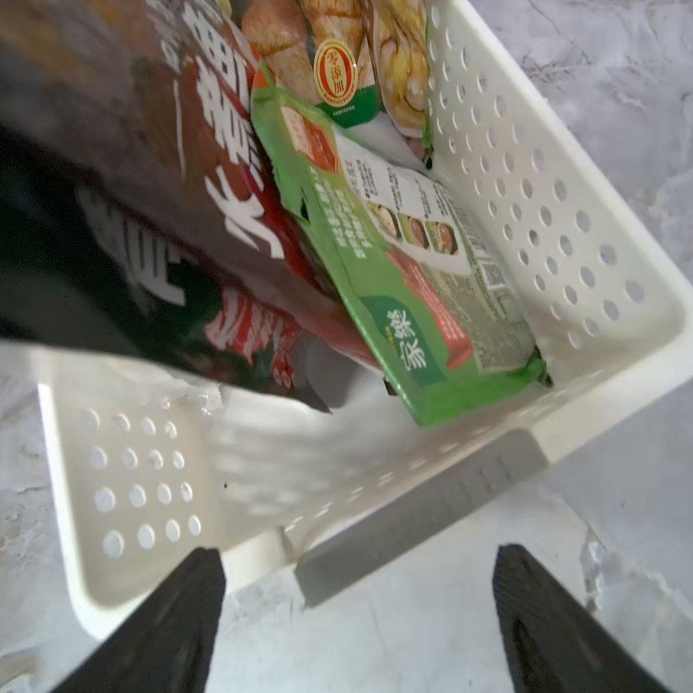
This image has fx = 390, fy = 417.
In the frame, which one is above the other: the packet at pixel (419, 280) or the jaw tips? The packet at pixel (419, 280)
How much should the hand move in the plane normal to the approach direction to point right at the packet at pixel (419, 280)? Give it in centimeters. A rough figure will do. Right 2cm / up 4cm
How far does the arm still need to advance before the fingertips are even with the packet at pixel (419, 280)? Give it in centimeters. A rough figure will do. 8cm
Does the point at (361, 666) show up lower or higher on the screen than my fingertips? Lower
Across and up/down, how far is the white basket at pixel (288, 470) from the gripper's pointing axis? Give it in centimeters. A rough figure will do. Left 4cm / down 6cm
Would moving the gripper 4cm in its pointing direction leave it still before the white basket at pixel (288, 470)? Yep
